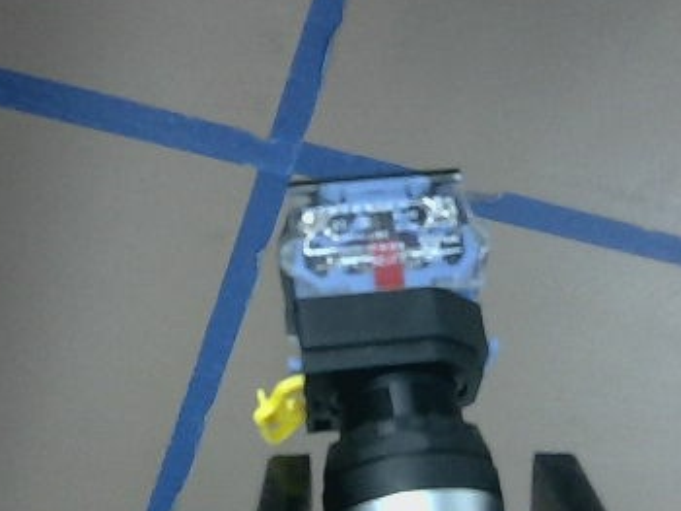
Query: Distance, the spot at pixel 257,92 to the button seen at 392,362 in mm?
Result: 118 mm.
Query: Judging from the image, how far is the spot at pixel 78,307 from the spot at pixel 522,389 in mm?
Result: 151 mm.
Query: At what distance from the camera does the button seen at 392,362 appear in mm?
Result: 147 mm.
